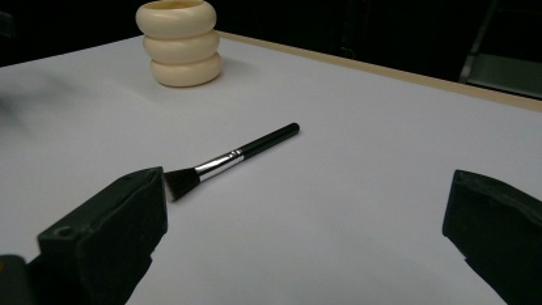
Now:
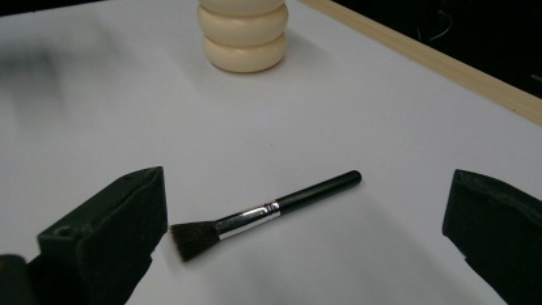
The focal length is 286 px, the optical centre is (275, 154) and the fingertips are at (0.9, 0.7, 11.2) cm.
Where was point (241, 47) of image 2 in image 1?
[183, 64]
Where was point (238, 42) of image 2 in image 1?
[181, 60]
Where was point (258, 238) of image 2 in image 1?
[230, 178]
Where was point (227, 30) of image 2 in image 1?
[170, 51]
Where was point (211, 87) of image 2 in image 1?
[163, 99]
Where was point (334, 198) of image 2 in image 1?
[282, 144]
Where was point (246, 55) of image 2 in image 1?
[189, 70]
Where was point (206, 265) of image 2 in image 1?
[192, 201]
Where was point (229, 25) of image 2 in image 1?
[171, 47]
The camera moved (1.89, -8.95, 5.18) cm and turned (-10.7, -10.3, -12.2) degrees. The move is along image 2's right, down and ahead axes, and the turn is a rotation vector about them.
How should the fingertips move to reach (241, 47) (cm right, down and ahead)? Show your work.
In image 1: (183, 64)
Lens distortion: small
Corrected for the turn = (183, 64) rotated by (10.7, 10.3, 12.2) degrees = (259, -8)
Shift in y = -8 - 47 = -55 px
Pixels from centre = -8 - 154 = -162 px
Depth = (focal length * move down - pixels from centre * move ahead) / shift = (286 * (-8.95) - (-162) * 5.18) / (-55) = (-2559.7 - (-839.16)) / (-55) = -1720.54 / (-55) = 31.3 cm
Right of the camera = (x - centre x) * depth / focal length = (241 - 275) * 31.3 / 286 = -3.7 cm
Down from the camera = (y - centre y) * depth / focal length = (47 - 154) * 31.3 / 286 = -11.7 cm
Offset = (right, down, depth) - fingertips = (-3.7, -11.7, 31.3) - (0.9, 0.7, 11.2) = (-4.6, -12.4, 20.1) cm
Between the fingers? no
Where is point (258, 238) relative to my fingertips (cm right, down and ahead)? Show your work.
In image 1: (230, 178)
Lens distortion: small
Corrected for the turn = (230, 178) rotated by (10.7, 10.3, 12.2) degrees = (283, 120)
Shift in y = 120 - 238 = -118 px
Pixels from centre = 120 - 154 = -34 px
Depth = (focal length * move down - pixels from centre * move ahead) / shift = (286 * (-8.95) - (-34) * 5.18) / (-118) = (-2559.7 - (-176.12)) / (-118) = -2383.58 / (-118) = 20.2 cm
Right of the camera = (x - centre x) * depth / focal length = (258 - 275) * 20.2 / 286 = -1.2 cm
Down from the camera = (y - centre y) * depth / focal length = (238 - 154) * 20.2 / 286 = 5.9 cm
Offset = (right, down, depth) - fingertips = (-1.2, 5.9, 20.2) - (0.9, 0.7, 11.2) = (-2.1, 5.2, 9.0) cm
Between the fingers? no
